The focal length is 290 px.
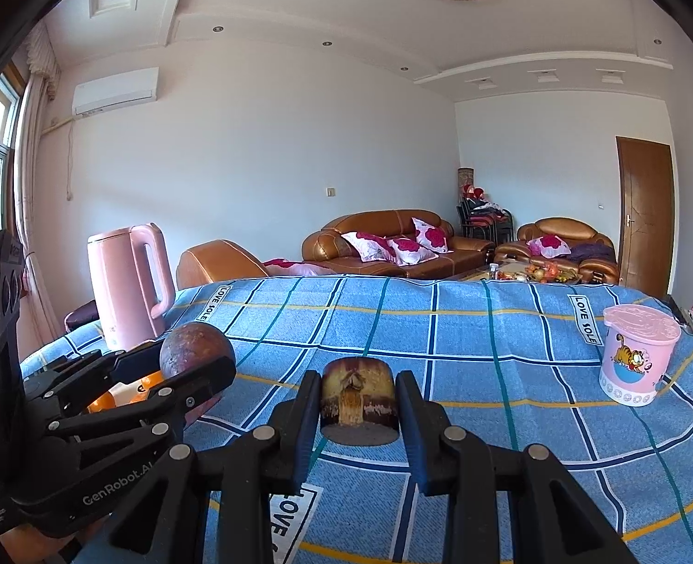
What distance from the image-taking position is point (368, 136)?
299.1 centimetres

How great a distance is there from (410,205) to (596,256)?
239.8 centimetres

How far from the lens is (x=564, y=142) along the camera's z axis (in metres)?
2.657

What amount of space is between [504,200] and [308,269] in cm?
339.7

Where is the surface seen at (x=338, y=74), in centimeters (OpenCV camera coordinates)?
(-11.7, -237.3, 260.9)

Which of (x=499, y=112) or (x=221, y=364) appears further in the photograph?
(x=499, y=112)

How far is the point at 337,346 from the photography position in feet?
1.146

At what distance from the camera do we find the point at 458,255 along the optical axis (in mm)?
2827

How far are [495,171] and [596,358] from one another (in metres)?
4.259

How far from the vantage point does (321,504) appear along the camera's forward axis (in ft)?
0.480

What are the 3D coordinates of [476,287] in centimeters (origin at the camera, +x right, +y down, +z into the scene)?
(18.9, 0.5, 38.4)

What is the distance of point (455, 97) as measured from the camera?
11.809 ft

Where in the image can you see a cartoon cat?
(638, 359)

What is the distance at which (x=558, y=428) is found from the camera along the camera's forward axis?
0.554 feet

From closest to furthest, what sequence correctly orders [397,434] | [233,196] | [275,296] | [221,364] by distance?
[397,434], [221,364], [275,296], [233,196]

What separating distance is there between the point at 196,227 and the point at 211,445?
7.597ft

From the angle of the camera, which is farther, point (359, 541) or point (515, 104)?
point (515, 104)

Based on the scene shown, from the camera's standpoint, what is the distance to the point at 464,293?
0.383m
